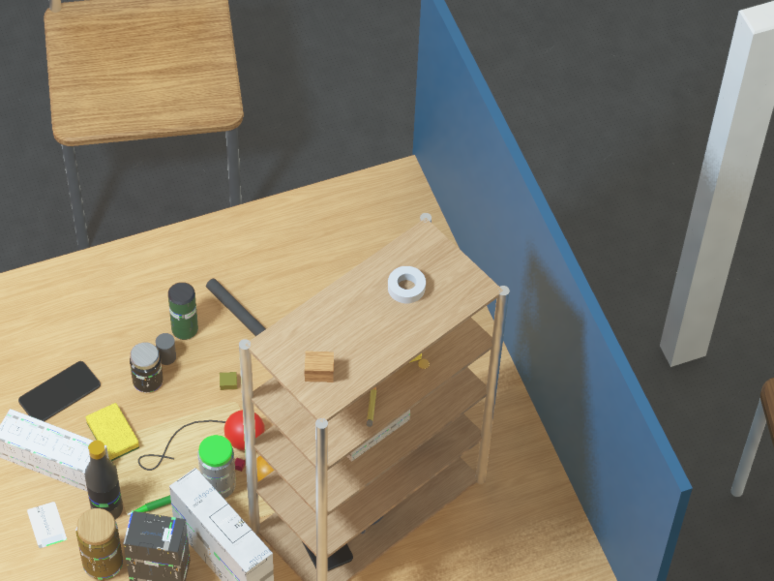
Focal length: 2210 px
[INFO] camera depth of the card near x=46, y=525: 14ft.
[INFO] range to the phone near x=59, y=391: 14ft.
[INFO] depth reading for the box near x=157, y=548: 13ft.
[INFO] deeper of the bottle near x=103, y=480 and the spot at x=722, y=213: The spot at x=722, y=213.
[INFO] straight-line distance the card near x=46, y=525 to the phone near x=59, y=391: 1ft.
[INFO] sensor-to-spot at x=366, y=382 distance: 12ft.
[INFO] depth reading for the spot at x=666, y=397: 17ft.
